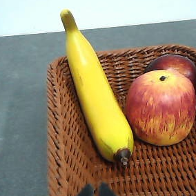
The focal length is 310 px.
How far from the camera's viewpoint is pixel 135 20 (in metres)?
0.722

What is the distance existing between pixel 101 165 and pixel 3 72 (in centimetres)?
29.8

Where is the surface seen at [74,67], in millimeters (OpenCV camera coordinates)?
(-27, -36, 367)

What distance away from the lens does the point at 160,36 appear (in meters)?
0.649

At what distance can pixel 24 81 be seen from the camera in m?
0.490

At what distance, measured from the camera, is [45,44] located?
2.109 feet

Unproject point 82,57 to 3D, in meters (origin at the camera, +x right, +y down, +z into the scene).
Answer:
(-0.018, -0.047, 0.368)

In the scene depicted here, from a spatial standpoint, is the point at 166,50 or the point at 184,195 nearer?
the point at 184,195

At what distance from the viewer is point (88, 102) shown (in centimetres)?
32.8

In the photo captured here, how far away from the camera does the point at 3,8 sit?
664 millimetres

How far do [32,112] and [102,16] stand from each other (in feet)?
1.206

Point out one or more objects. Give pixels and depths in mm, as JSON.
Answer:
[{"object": "wicker basket", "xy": [78, 180], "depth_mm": 246}, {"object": "yellow banana", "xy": [94, 90], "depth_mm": 335}, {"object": "red apple", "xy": [160, 107], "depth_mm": 291}, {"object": "darker red fruit", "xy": [174, 64], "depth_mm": 355}]

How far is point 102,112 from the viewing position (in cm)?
30.4

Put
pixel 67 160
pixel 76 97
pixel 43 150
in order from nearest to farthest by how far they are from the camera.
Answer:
pixel 67 160 < pixel 43 150 < pixel 76 97

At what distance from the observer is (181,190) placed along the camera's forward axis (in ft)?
0.888

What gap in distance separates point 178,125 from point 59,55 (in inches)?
13.29

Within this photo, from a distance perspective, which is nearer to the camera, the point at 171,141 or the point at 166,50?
the point at 171,141

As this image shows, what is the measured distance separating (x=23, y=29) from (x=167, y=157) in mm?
491
